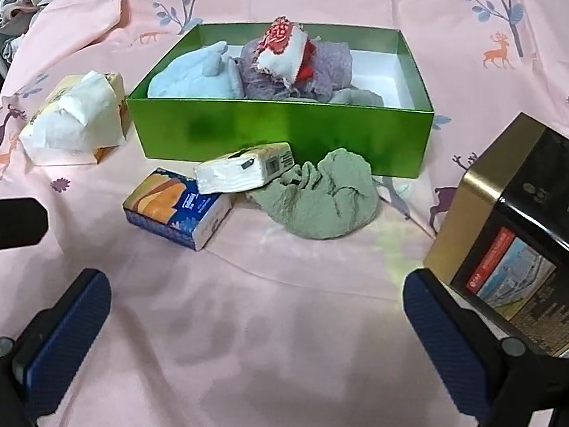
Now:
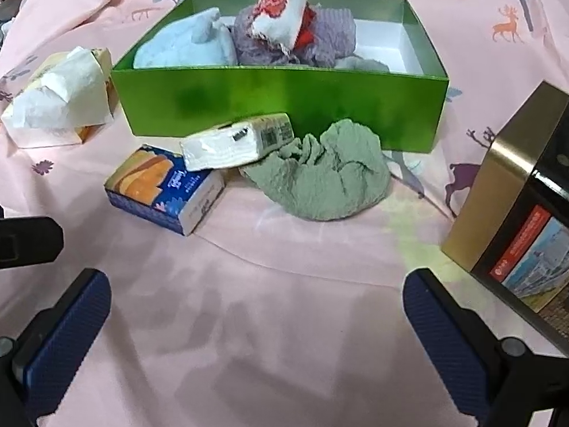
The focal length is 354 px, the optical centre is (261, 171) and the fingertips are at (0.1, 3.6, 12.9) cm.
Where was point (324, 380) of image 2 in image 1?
[323, 380]
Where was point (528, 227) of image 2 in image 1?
[497, 246]
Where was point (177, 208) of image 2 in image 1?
[191, 226]
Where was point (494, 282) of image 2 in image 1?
[469, 293]
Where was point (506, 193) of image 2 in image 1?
[477, 217]
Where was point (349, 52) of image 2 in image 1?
[345, 84]
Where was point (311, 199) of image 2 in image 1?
[309, 220]
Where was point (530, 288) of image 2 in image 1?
[501, 298]
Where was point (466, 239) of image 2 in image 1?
[444, 256]
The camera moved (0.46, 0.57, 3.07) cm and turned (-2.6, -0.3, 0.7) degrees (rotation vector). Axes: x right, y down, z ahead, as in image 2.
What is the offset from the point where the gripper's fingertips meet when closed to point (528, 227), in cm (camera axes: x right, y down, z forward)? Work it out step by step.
Match in image 1: (497, 246)
Lens distortion: too large to triangulate
Estimated depth ≈ 13.3 cm
Right of the camera ≈ 12.9 cm
Down from the camera ≈ 2.7 cm
From the fingertips = (right, down, depth) - fingertips = (12.9, 2.7, 13.3) - (0.1, 3.6, 12.9) = (12.8, -0.9, 0.4) cm
Between the fingers? no
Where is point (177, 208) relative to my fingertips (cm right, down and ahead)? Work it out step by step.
Match in image 1: (191, 226)
Lens distortion: small
Corrected for the turn = (191, 226) rotated by (2.6, 0.3, -0.7) degrees = (194, 210)
Parallax in x = 194 - 177 = 17 px
Pixels from centre = 194 - 261 = -67 px
Depth = (focal length × move right - pixels from centre × move ahead) / parallax = (354 × 0.46 - (-67) × 3.07) / 17 = (162.84 - (-205.69)) / 17 = 368.53 / 17 = 21.7 cm
Right of the camera ≈ -5.3 cm
Down from the camera ≈ 2.3 cm
From the fingertips = (right, down, depth) - fingertips = (-5.3, 2.3, 21.7) - (0.1, 3.6, 12.9) = (-5.4, -1.3, 8.8) cm
Between the fingers? no
